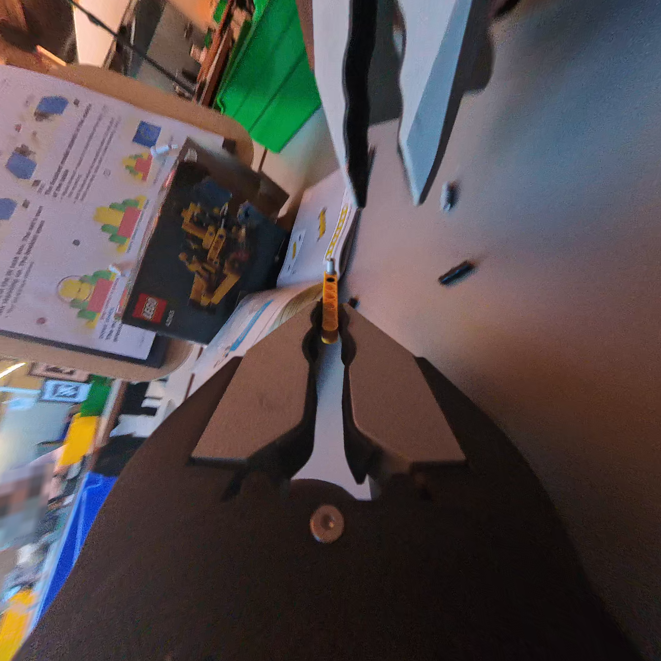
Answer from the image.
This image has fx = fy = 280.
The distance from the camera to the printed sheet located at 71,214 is 0.293 metres.
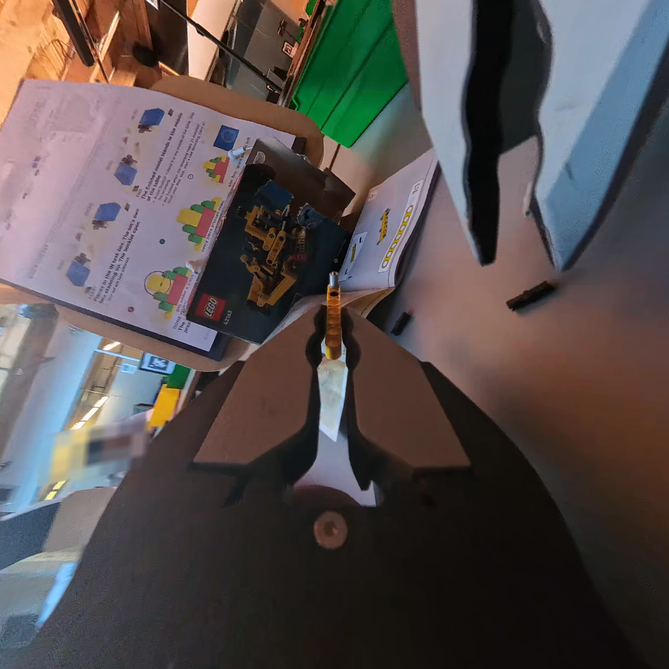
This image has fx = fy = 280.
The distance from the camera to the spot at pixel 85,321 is 0.316 metres.
